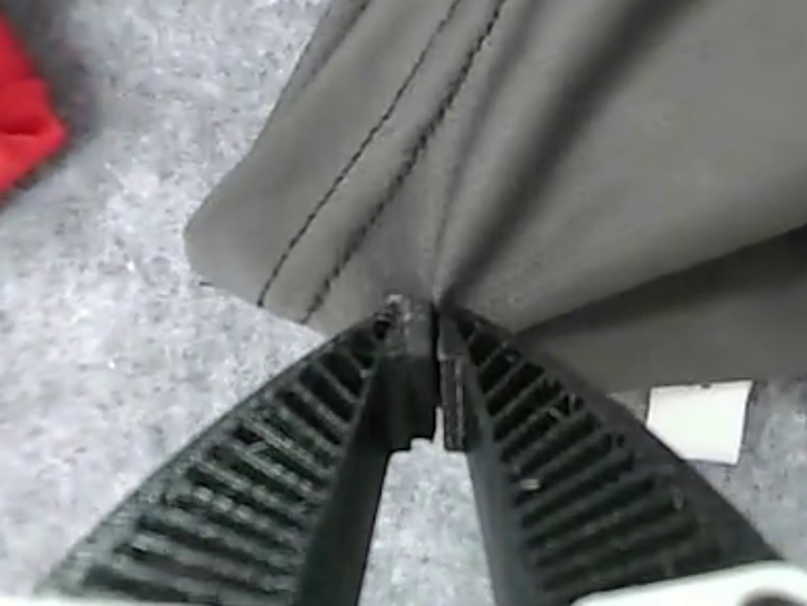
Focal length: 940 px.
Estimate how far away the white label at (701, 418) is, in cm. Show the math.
True size ~ 1.6 cm
Edges: (648, 412), (743, 424)
Size in pixels = sqrt((743 - 648)**2 + (424 - 412)**2) = 96 px
Distance = focal length * true size / size in pixels = 940 * 1.6 / 96 = 15.7 cm
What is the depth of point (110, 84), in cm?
15.6
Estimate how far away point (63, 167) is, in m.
0.157
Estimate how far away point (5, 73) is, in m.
0.147
